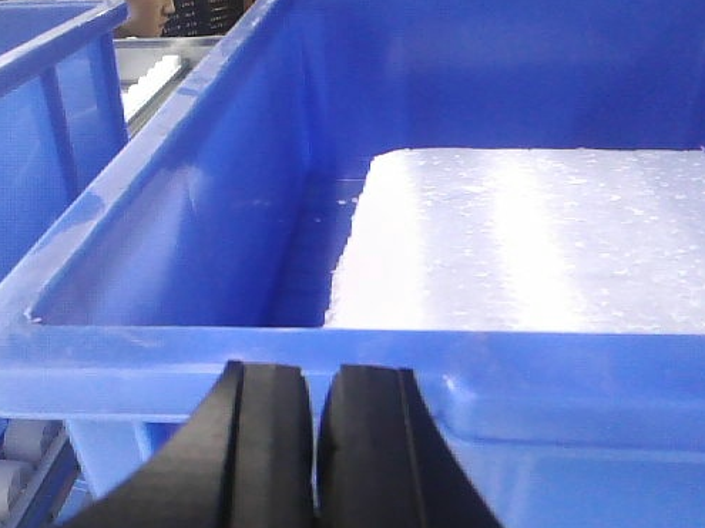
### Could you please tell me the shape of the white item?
Flat and roughly rectangular

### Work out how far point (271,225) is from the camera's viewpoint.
453 millimetres from the camera.

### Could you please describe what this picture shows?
A dark two-fingered gripper is in front of a blue plastic crate holding a flat white item, with part of another blue crate to the left.

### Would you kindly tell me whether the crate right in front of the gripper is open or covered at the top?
It is open at the top.

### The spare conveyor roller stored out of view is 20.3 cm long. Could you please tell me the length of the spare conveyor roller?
20.3 cm

